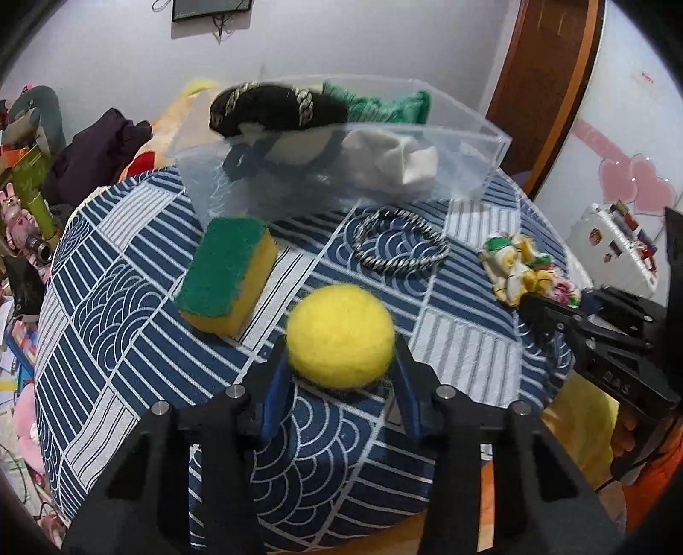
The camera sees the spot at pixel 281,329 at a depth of 5 inches.
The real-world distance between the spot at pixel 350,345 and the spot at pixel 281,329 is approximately 2 inches.
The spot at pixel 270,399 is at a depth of 3 inches.
